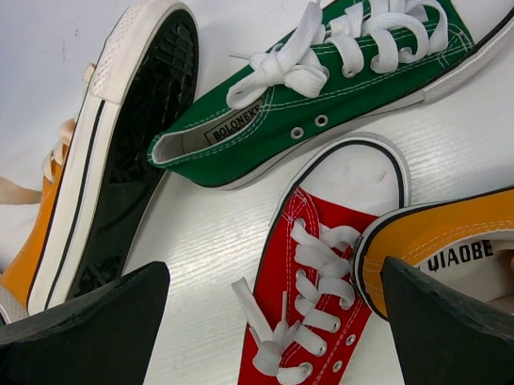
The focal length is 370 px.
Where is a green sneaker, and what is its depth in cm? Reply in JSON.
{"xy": [391, 52], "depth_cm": 19.7}
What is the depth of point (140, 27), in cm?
21.4
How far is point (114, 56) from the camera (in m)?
0.210
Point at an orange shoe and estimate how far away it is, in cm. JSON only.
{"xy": [100, 182], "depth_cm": 22.2}
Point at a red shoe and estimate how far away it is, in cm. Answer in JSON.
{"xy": [307, 316], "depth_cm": 21.2}
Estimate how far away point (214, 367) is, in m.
0.291
